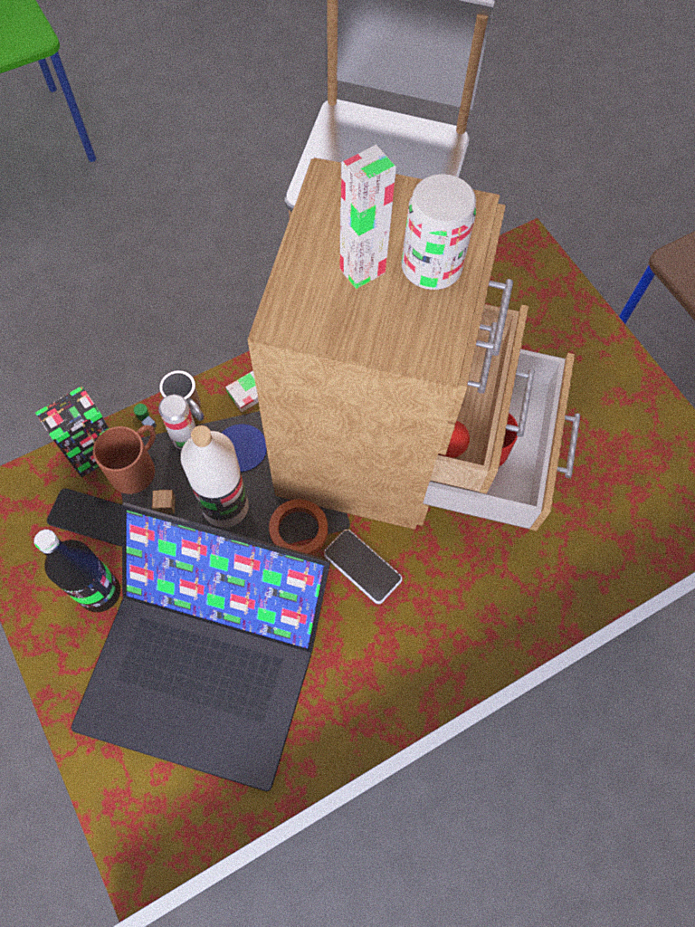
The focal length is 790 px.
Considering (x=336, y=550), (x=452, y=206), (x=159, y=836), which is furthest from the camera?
(x=336, y=550)

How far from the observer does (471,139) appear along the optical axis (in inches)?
112.72

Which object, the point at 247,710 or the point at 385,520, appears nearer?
the point at 247,710

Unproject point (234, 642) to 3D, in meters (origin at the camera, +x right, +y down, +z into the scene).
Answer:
(-0.198, 0.314, 1.395)

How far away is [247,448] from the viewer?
61.11 inches

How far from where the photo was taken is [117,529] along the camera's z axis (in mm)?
1476

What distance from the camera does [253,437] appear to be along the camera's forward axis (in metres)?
1.562

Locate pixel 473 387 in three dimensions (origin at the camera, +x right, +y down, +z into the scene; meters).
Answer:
(0.217, -0.130, 1.365)

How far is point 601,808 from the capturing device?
198.1cm

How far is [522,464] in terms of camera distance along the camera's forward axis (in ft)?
4.681

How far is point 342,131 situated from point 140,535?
1447 mm

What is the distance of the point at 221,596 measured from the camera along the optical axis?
1361 millimetres

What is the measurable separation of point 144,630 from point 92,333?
138.4 centimetres

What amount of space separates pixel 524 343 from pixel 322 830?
1.261 m

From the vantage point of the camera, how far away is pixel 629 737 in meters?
2.050

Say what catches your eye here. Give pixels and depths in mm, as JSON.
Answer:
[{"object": "cube", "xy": [164, 501], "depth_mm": 1471}, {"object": "jar", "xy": [438, 231], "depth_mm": 951}]

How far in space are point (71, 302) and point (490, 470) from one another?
1.816 meters

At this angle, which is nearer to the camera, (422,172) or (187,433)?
(187,433)
